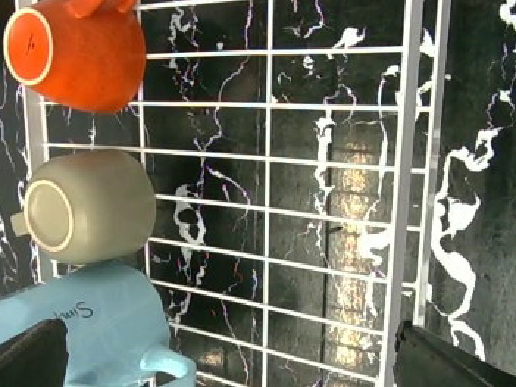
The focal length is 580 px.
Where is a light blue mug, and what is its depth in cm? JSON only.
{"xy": [108, 305], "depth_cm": 32.2}
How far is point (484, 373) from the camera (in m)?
0.106
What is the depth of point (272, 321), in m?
0.367
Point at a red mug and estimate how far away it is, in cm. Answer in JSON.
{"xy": [75, 47], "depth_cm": 28.9}
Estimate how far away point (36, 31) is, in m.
0.287
